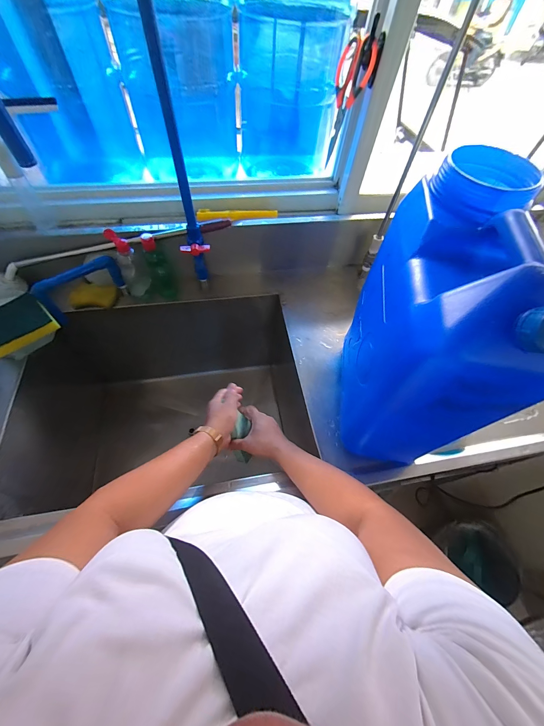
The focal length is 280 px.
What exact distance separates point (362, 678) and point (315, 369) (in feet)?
1.760

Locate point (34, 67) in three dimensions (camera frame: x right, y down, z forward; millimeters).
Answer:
(-592, -736, 709)

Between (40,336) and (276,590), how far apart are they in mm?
657

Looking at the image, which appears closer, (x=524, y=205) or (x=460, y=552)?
(x=524, y=205)

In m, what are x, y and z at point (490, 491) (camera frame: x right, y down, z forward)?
(0.903, 0.529, 1.174)

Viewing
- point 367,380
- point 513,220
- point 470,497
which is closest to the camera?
point 513,220

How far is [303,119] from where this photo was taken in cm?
74.0

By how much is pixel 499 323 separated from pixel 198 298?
71.9cm

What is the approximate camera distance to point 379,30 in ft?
1.628

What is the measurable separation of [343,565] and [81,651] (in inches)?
6.82

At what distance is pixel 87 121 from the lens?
2.861ft

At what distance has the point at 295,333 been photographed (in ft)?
2.350

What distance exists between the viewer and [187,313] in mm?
1181

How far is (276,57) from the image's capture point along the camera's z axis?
2.160ft

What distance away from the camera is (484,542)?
1.046 m

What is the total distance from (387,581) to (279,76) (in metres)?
0.987

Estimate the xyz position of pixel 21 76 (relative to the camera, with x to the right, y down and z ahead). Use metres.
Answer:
(-0.587, -0.672, 0.666)

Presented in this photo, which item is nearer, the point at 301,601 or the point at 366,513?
the point at 301,601

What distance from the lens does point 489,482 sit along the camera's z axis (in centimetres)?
117.2

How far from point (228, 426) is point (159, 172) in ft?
2.516

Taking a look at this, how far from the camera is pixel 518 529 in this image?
3.252 feet

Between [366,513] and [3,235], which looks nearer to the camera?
[366,513]

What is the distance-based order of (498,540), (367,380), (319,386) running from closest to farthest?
1. (367,380)
2. (319,386)
3. (498,540)
